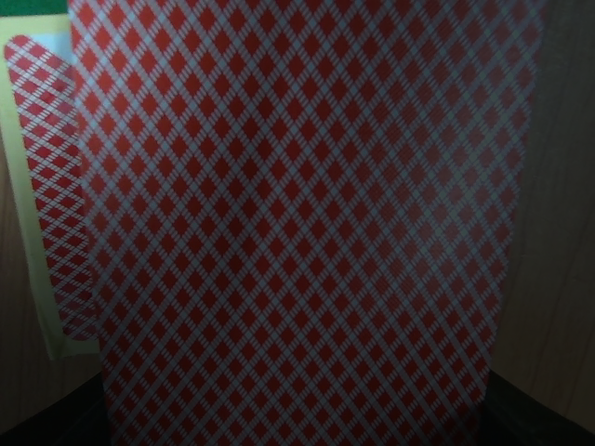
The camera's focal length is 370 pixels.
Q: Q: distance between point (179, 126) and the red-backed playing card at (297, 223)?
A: 2.2 centimeters
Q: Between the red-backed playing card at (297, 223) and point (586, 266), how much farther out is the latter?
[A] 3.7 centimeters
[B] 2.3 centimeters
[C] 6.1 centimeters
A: A
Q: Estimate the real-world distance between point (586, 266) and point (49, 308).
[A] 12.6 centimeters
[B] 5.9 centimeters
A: A
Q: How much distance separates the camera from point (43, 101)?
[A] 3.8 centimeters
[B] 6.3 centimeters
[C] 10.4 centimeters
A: B
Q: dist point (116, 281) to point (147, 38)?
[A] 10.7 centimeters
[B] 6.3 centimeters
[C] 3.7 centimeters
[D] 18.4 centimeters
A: C
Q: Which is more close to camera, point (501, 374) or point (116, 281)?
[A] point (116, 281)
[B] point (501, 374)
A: A
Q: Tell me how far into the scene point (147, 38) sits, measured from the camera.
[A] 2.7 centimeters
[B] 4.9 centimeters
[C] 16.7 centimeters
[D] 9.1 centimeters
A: B
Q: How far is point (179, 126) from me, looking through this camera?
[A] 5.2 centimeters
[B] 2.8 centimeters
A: A
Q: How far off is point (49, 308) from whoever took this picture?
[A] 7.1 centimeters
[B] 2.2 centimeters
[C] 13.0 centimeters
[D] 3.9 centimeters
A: A
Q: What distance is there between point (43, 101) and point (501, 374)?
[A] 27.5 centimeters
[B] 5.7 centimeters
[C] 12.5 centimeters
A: C
